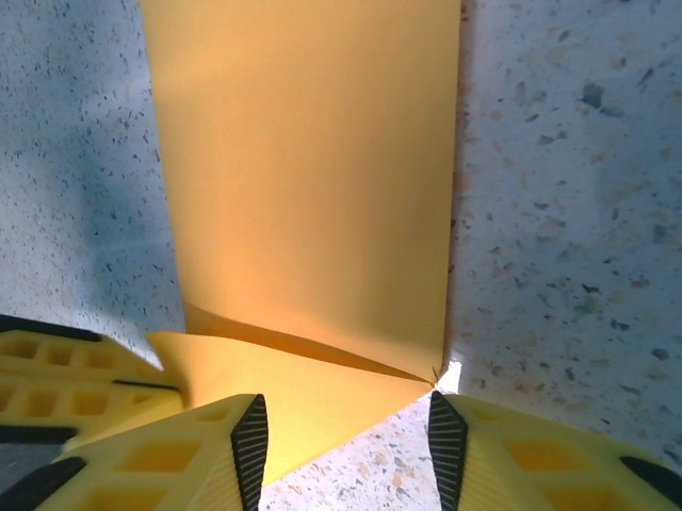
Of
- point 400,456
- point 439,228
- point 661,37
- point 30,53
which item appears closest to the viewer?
point 661,37

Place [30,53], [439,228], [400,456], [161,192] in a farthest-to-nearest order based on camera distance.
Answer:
[30,53], [161,192], [400,456], [439,228]

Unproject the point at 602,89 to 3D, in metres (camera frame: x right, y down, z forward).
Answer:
(0.044, -0.029, 0.070)

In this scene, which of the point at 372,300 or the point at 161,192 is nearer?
the point at 372,300

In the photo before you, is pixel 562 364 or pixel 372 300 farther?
pixel 372 300

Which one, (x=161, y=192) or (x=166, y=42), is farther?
(x=161, y=192)

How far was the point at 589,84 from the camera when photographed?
0.071 meters

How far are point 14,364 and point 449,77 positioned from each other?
144 millimetres

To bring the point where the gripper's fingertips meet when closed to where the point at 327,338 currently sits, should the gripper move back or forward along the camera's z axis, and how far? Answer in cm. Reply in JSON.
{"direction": "forward", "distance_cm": 2.6}

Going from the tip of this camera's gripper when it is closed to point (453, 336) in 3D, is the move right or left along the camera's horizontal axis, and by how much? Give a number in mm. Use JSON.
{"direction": "right", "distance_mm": 24}

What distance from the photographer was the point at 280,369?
0.132m

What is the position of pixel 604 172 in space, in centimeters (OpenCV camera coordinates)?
(4.6, -1.5, 7.3)

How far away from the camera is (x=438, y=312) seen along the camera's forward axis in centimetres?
9.8

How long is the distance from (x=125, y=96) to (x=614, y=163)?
15.4 cm

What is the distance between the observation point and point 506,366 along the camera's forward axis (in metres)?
0.092

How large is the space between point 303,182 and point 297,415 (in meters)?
0.074

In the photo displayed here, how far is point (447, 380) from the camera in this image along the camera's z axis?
10.1 cm

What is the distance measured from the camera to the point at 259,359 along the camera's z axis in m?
0.136

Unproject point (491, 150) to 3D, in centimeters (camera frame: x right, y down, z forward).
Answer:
(3.0, -2.2, 8.3)

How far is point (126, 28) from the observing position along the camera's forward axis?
14.1cm

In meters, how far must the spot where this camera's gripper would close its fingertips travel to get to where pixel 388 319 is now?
0.025

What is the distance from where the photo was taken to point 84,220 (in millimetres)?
190

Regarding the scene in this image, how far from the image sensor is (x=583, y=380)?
8.3 centimetres

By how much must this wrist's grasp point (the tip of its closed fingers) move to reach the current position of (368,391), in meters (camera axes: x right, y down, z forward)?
(0.006, 0.002, 0.022)

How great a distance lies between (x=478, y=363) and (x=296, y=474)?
8.4 centimetres

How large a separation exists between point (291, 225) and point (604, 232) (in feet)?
0.247
